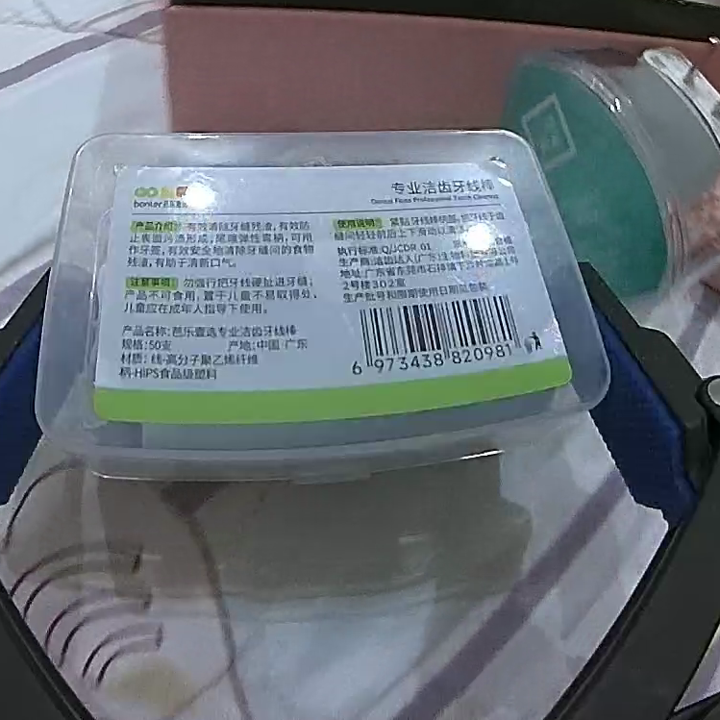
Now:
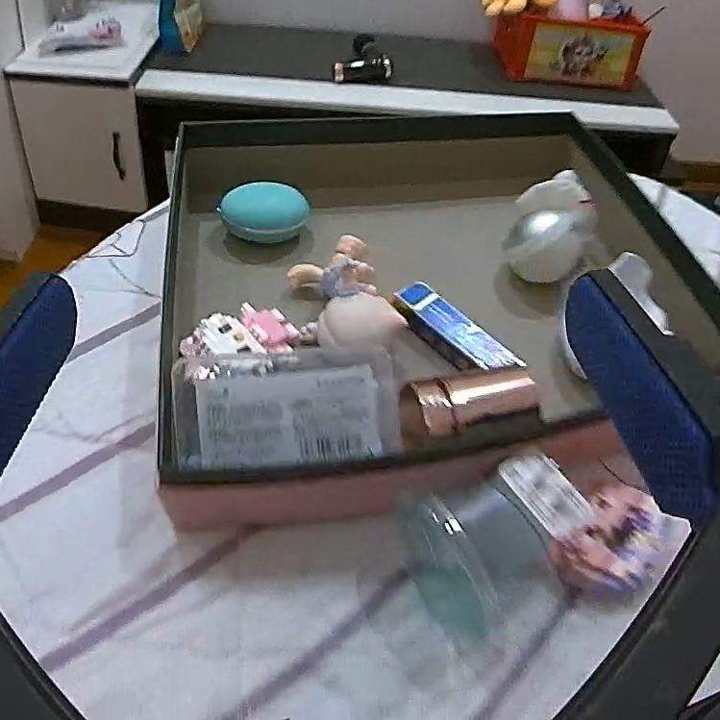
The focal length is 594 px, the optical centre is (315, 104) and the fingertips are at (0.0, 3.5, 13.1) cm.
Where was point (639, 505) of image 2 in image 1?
out of view
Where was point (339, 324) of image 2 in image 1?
out of view
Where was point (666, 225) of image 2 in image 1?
out of view
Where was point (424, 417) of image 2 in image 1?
out of view
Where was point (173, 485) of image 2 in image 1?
[191, 8]
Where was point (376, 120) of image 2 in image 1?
out of view
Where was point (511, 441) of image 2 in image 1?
[641, 25]
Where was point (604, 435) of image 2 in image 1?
out of view
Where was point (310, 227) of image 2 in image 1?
out of view
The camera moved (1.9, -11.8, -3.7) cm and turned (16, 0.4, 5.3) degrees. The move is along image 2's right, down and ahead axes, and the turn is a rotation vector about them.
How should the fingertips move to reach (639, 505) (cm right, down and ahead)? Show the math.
Same point in image 1: out of view, so can't triangulate
Estimated depth ≈ 18.2 cm
Right of the camera ≈ 13.9 cm
Down from the camera ≈ 17.1 cm
From the fingertips = (right, down, depth) − fingertips = (13.9, 17.1, 18.2) − (0.0, 3.5, 13.1) = (13.9, 13.6, 5.1) cm
Between the fingers? no
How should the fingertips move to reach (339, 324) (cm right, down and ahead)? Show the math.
Same point in image 1: out of view, so can't triangulate
Estimated depth ≈ 25.7 cm
Right of the camera ≈ 1.1 cm
Down from the camera ≈ 10.0 cm
From the fingertips = (right, down, depth) − fingertips = (1.1, 10.0, 25.7) − (0.0, 3.5, 13.1) = (1.1, 6.5, 12.6) cm
Between the fingers? no
